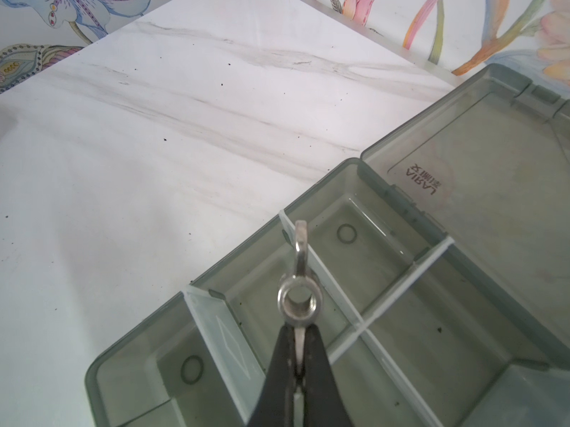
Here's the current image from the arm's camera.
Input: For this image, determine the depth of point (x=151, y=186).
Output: I'd say 24.0 centimeters.
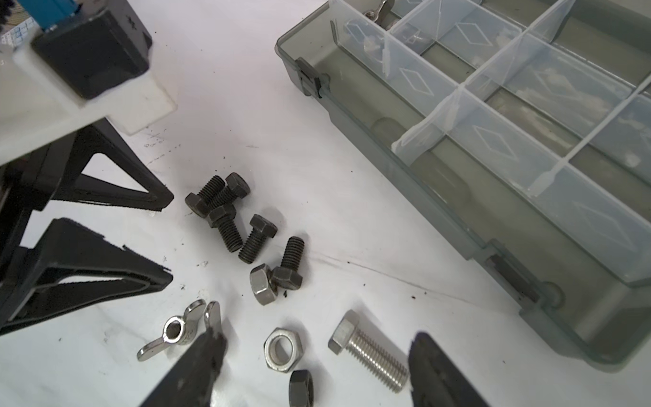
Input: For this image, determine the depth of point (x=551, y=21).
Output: I'd say 23.8 centimeters.
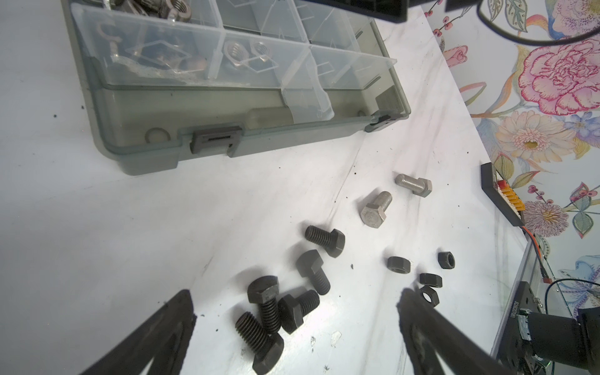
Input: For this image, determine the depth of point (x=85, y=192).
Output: I'd say 12.7 centimeters.
